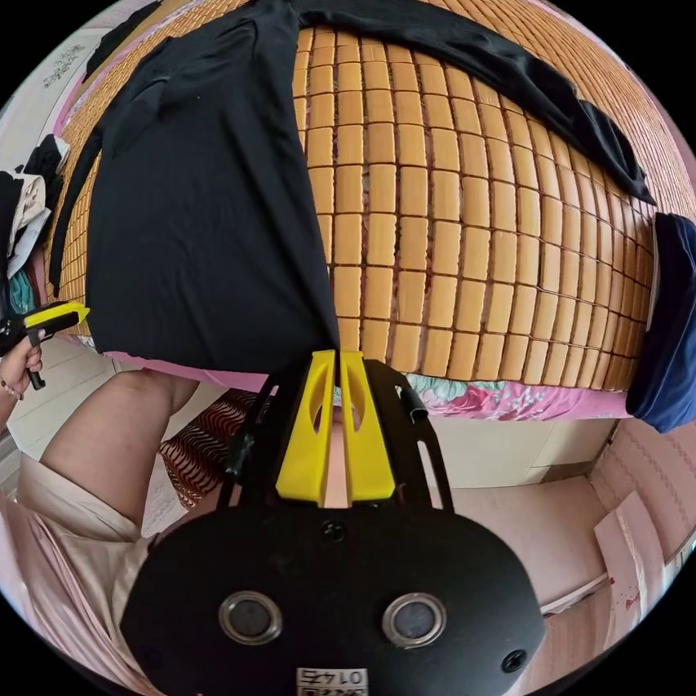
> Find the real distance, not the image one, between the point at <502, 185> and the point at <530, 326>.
10.7 cm
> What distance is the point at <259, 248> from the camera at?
15.9 cm
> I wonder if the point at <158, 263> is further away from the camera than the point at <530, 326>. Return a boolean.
true
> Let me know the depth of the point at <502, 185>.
11.9 cm
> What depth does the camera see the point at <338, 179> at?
13.9 cm
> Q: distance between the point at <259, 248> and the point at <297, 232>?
3.4 cm
